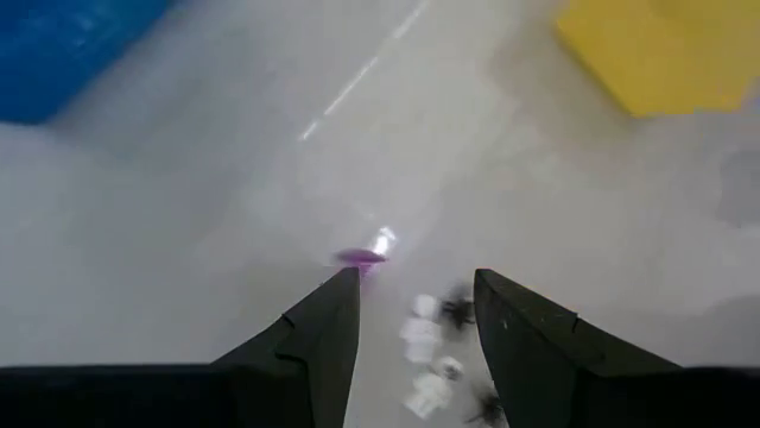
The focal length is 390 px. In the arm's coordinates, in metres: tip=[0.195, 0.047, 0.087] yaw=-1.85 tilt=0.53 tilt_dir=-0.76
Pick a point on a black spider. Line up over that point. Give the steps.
Black spider: at (457, 307)
Going straight down, the gripper lands at: (356, 275)
Gap right in the picture ~ 0.057 m
Gap up in the picture ~ -0.018 m
Picture right, in the arm's axes = (cos(yaw), sin(yaw)) = (cos(-1.85), sin(-1.85)) = (-0.276, -0.961)
Picture up, in the arm's axes = (-sin(yaw), cos(yaw)) = (0.961, -0.276)
Move = gap right * picture right + gap up * picture up = 0.057 * (-0.276, -0.961) + (-0.018) * (0.961, -0.276) = (-0.033, -0.050) m
Goal = tip + move = (0.195, 0.047) + (-0.033, -0.050) = (0.162, -0.003) m
Length of the move = sqrt((-0.033)**2 + (-0.050)**2) = 0.060 m
Already lined up (within 0.02 m)? 0.060 >= 0.02, so no
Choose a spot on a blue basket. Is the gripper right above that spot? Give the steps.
Blue basket: at (64, 36)
Going straight down, the gripper lands at: (356, 275)
Gap right in the picture ~ -0.115 m
Gap up in the picture ~ 0.086 m
Picture right, in the arm's axes = (cos(yaw), sin(yaw)) = (cos(-1.85), sin(-1.85)) = (-0.276, -0.961)
Picture up, in the arm's axes = (-sin(yaw), cos(yaw)) = (0.961, -0.276)
Move = gap right * picture right + gap up * picture up = -0.115 * (-0.276, -0.961) + 0.086 * (0.961, -0.276) = (0.114, 0.087) m
Goal = tip + move = (0.195, 0.047) + (0.114, 0.087) = (0.309, 0.134) m
Length of the move = sqrt(0.114**2 + 0.087**2) = 0.143 m
Lined up (within 0.02 m)? 0.143 >= 0.02, so no
